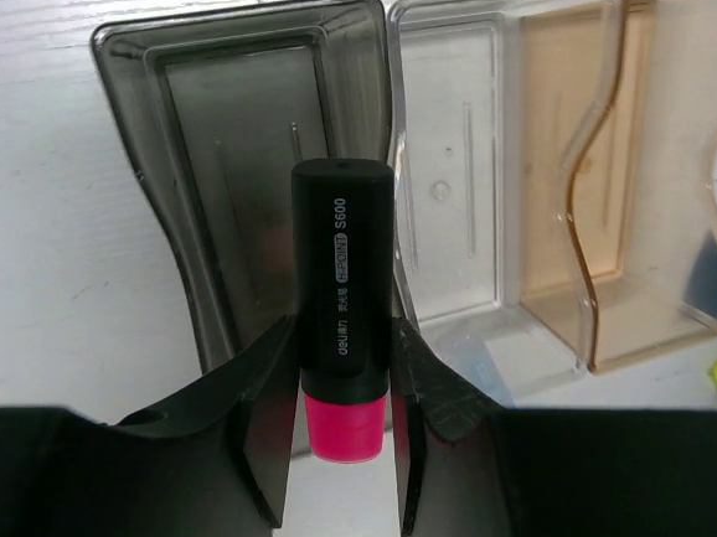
**Question:** Report the depth value at the pink highlighter at pixel (342, 197).
**Answer:** 11.8 centimeters

**Question:** Check whether the width of the pink highlighter at pixel (342, 197) is under 4 centimeters.
**Answer:** yes

**Question:** What's the end-to-end length of the pink highlighter at pixel (342, 197)?
**Answer:** 8.6 centimeters

